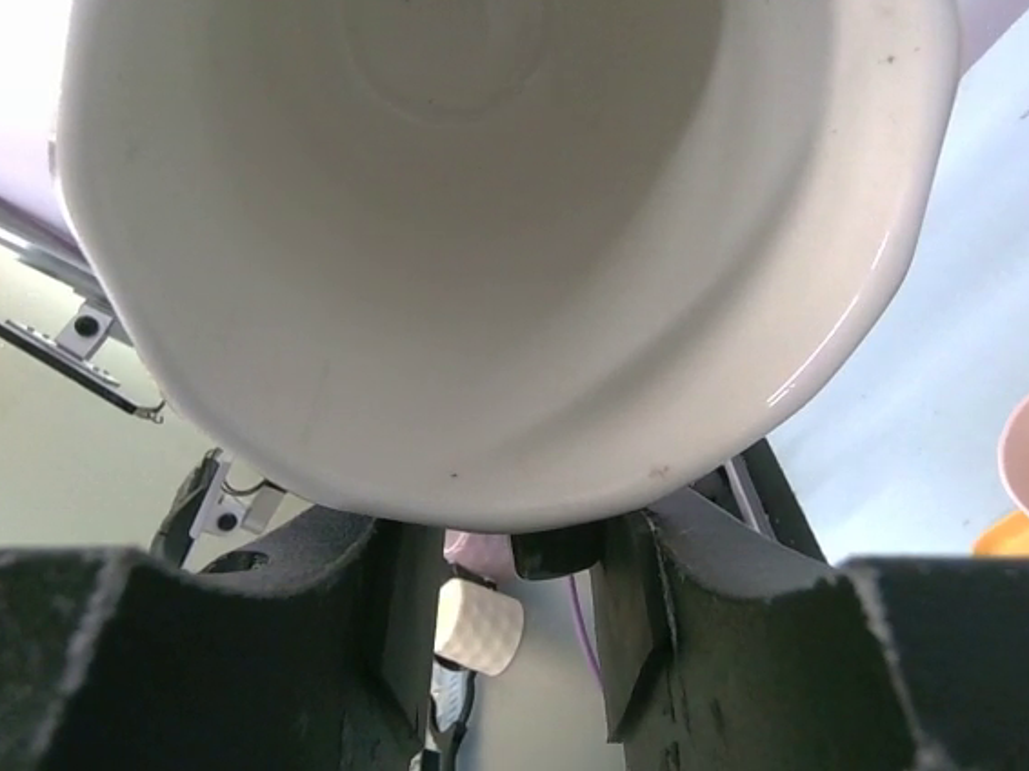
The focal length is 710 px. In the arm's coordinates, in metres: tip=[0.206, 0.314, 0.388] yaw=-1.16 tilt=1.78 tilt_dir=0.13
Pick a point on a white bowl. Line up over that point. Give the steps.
White bowl: pixel (484, 208)
Spot straight below the gripper: right of the picture
Gap right in the picture: about 0.037 m (measured in the arm's xy plane; from this camera angle, the point appears left of the landing spot)
Gap up in the picture: about -0.011 m
Picture right, in the arm's axes = (cos(yaw), sin(yaw)) = (cos(-1.16), sin(-1.16)) = (0.399, -0.917)
Picture up, in the arm's axes = (-sin(yaw), cos(yaw)) = (0.917, 0.399)
Move = gap right * picture right + gap up * picture up = 0.037 * (0.399, -0.917) + (-0.011) * (0.917, 0.399) = (0.005, -0.038) m
Goal = tip + move = (0.206, 0.314) + (0.005, -0.038) = (0.211, 0.276) m
Distance to move = sqrt(0.005^2 + (-0.038)^2) = 0.038 m
Lined up to begin with (within 0.02 m)? 0.038 >= 0.02, so no
